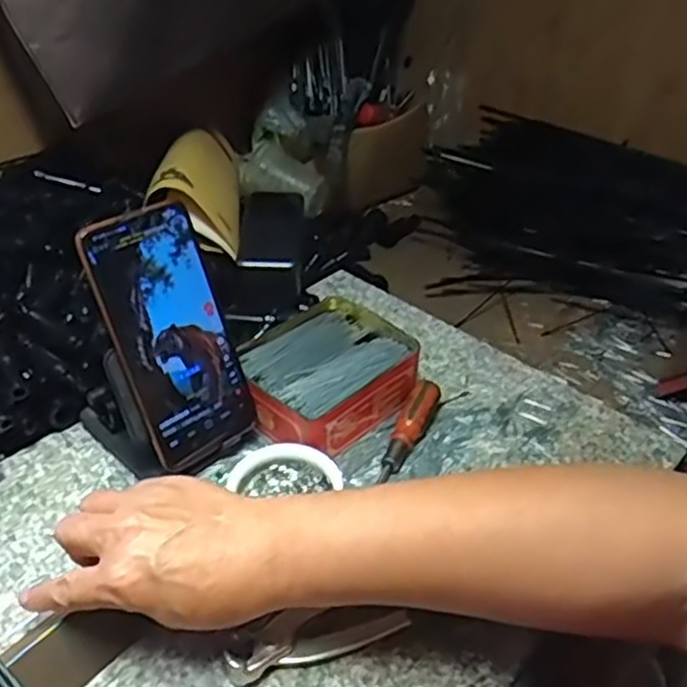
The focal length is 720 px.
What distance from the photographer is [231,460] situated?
20.60 inches

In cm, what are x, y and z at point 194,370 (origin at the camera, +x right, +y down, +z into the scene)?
(-10.1, 1.8, 49.0)

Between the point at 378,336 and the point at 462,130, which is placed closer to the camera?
the point at 378,336

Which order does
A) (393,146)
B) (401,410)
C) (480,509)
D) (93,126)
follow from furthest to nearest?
(393,146), (93,126), (401,410), (480,509)

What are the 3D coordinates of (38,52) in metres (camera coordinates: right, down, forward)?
(-0.239, -0.228, 0.567)

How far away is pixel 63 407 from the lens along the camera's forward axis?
21.32 inches

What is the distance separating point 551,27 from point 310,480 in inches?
24.83

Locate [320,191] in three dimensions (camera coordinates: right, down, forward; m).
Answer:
(-0.025, -0.167, 0.796)

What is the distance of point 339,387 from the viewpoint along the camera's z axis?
530 millimetres

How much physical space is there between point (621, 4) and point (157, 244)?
1.828 feet

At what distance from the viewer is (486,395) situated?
0.582m

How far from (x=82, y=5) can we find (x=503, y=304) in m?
0.453

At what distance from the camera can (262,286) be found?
626 millimetres

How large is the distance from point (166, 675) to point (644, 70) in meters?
0.755

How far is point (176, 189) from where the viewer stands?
62.6cm

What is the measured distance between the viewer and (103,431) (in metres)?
0.537

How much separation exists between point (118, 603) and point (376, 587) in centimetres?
12.6

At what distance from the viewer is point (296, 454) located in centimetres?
49.6

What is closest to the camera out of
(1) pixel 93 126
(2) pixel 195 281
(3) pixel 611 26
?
(2) pixel 195 281

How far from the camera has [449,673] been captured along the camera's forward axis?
398mm

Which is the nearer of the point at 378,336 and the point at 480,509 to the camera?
the point at 480,509

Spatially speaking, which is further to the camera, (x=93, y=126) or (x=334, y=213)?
(x=334, y=213)

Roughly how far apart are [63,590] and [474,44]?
828 millimetres
